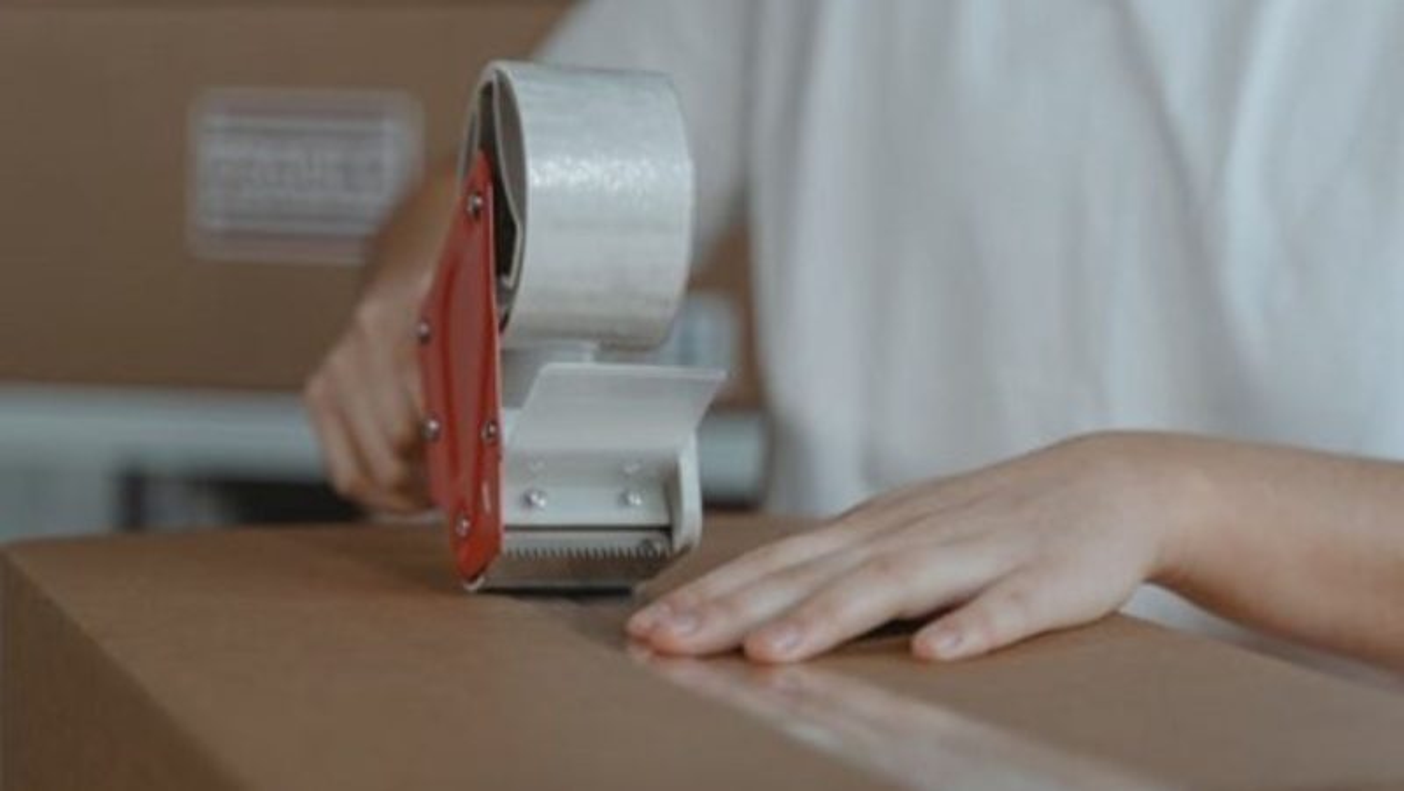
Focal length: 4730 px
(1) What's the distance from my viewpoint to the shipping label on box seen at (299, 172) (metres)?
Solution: The depth is 2.147 m.
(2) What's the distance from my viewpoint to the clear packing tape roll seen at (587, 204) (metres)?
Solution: The depth is 1.399 m.
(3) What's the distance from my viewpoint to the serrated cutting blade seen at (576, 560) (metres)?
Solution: The depth is 1.459 m.
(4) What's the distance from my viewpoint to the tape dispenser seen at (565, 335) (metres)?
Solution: The depth is 1.420 m.
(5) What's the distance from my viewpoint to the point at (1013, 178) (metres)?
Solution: The depth is 1.794 m.
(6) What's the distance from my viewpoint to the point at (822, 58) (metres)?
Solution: The depth is 1.877 m.
